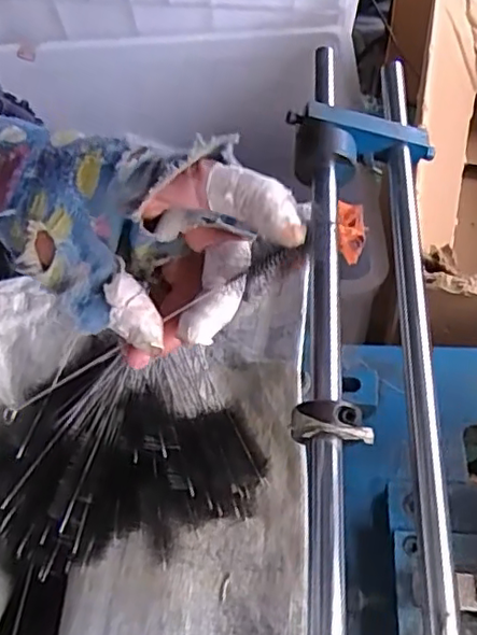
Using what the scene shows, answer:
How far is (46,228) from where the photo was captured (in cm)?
24.6

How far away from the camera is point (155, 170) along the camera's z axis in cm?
22.7

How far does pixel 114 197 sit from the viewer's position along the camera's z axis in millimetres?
240

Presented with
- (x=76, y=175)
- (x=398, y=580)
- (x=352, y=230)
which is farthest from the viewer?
(x=352, y=230)

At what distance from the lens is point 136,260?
0.899 feet

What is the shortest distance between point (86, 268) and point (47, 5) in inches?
31.22

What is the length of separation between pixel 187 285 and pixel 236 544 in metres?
0.199

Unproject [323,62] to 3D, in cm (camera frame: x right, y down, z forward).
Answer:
(6.2, -18.5, 45.9)

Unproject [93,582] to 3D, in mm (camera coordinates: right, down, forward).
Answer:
(-82, 149, 406)

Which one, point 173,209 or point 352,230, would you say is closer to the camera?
point 173,209

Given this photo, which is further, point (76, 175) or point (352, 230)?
point (352, 230)

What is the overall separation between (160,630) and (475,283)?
1.058 feet

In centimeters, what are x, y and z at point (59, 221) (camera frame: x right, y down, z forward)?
(-6.6, -3.7, 24.7)

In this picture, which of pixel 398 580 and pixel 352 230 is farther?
pixel 352 230

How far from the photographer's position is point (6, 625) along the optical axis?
17.01 inches

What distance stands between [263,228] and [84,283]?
73mm

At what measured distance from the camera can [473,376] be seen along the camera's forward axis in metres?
0.449

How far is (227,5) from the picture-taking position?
85.0 centimetres

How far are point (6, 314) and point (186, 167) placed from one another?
0.303 metres

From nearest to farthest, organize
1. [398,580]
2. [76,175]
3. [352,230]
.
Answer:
[76,175] < [398,580] < [352,230]

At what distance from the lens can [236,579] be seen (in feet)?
1.323

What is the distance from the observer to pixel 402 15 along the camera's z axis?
1.231 meters

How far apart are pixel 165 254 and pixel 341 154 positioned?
17.4 centimetres
